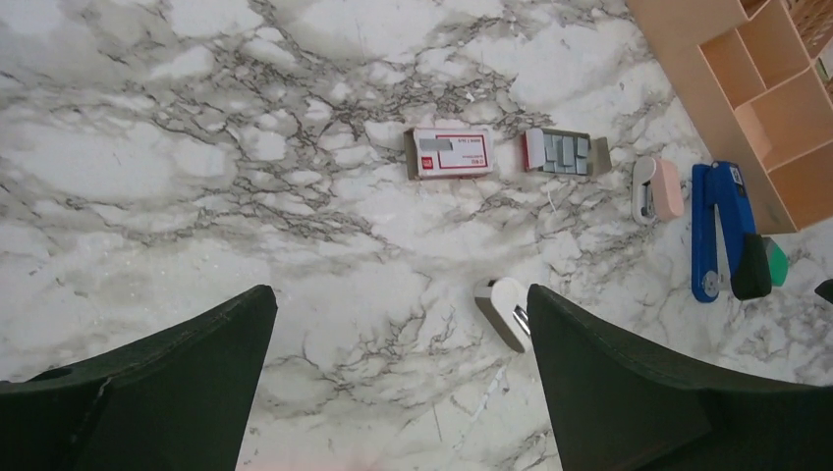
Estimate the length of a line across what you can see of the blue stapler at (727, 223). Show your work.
Real span ~ 13.4 cm
Opposite edges: (723, 161), (732, 290)
Span in the image = sqrt((732 - 723)**2 + (290 - 161)**2) = 129 px
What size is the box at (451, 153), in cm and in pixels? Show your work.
Real span ~ 7.0 cm
Opposite edges: (406, 153), (491, 153)
Span in the image = 491 - 406 = 85 px
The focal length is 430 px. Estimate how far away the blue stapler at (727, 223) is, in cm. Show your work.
Depth = focal length * real span / span in the image = 430 * 13.4 / 129 = 44.7 cm
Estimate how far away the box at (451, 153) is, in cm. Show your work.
Depth = focal length * real span / span in the image = 430 * 7.0 / 85 = 35.4 cm
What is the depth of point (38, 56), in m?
0.248
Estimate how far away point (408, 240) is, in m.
0.331
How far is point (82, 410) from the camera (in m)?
0.063
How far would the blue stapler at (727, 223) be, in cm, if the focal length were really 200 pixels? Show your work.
Depth = focal length * real span / span in the image = 200 * 13.4 / 129 = 20.8 cm
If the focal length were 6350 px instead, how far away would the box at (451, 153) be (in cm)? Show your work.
Depth = focal length * real span / span in the image = 6350 * 7.0 / 85 = 522.9 cm
